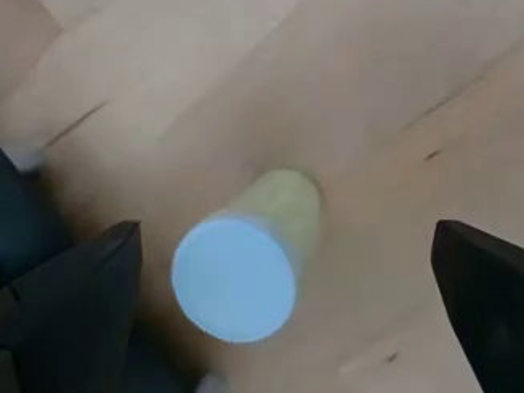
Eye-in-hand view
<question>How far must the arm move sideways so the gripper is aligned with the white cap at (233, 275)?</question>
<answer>11 millimeters to the left</answer>
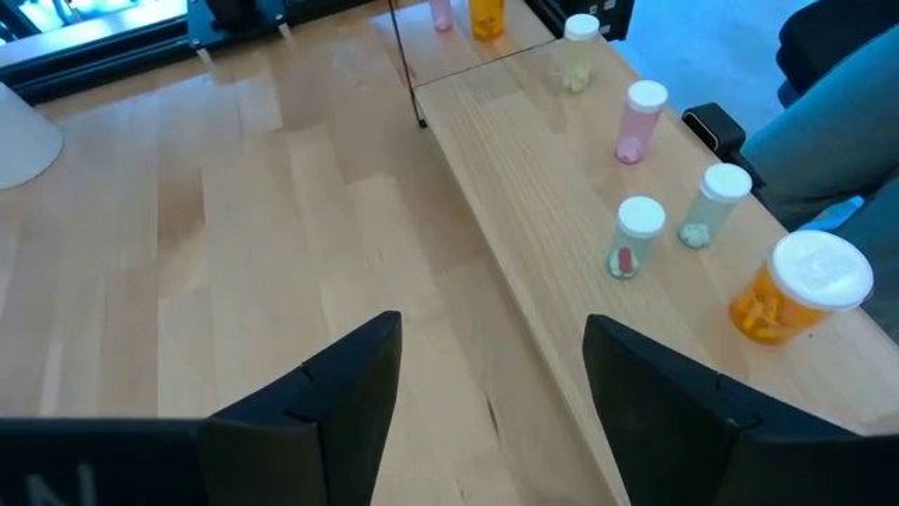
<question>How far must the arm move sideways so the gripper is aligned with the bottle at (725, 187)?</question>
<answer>152 millimeters to the right</answer>
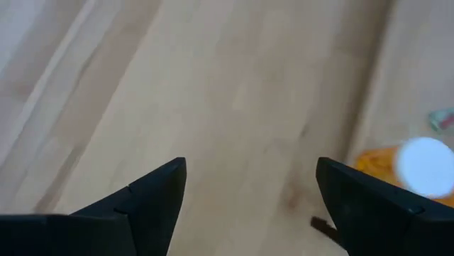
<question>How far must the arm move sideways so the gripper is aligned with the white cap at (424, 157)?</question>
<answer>137 millimeters to the right</answer>
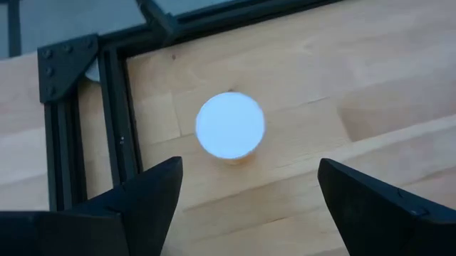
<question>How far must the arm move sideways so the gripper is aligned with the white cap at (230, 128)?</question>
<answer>10 millimeters to the left</answer>
